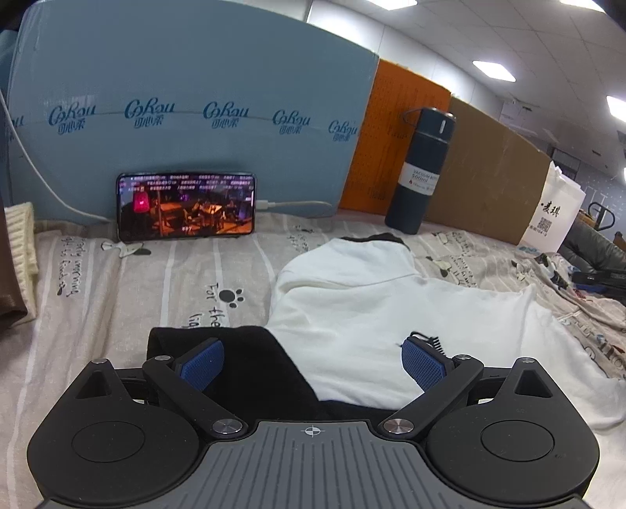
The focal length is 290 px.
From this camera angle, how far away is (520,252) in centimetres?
56.7

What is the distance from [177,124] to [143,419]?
28.7cm

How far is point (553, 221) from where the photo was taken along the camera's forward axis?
68.9 cm

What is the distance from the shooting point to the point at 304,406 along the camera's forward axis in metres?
0.144

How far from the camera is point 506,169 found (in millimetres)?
552

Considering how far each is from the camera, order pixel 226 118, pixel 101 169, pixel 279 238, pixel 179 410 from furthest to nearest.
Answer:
pixel 279 238 → pixel 226 118 → pixel 101 169 → pixel 179 410

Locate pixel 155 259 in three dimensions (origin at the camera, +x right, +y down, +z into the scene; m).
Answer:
(-0.139, -0.008, 0.227)

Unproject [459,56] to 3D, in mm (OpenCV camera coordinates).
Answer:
(2267, -3348, 3269)

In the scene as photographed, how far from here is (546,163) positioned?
56.2cm

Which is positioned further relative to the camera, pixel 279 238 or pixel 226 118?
pixel 279 238

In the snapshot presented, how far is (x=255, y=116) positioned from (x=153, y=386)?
0.305 m

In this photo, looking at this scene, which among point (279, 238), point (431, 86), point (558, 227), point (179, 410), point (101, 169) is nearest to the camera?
point (179, 410)

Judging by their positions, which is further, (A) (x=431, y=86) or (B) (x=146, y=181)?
(A) (x=431, y=86)

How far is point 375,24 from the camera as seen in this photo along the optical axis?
9.854 feet

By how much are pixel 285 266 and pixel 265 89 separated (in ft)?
0.666

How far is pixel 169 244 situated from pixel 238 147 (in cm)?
13.5

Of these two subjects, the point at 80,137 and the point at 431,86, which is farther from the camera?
the point at 431,86

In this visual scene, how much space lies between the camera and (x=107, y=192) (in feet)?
0.780

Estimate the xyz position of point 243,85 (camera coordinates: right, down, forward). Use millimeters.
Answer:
(-78, -201, 268)

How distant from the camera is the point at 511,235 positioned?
66.6 cm

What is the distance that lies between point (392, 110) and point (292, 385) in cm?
46.2

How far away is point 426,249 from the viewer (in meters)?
0.432

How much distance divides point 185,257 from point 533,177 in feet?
2.593
